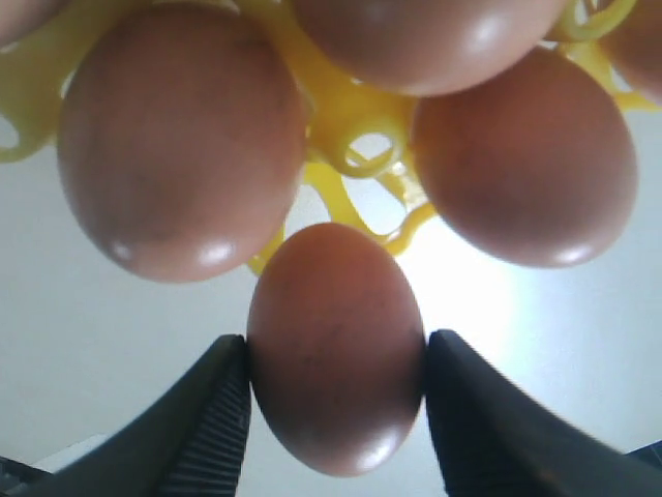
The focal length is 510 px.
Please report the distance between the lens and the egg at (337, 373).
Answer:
around 100mm
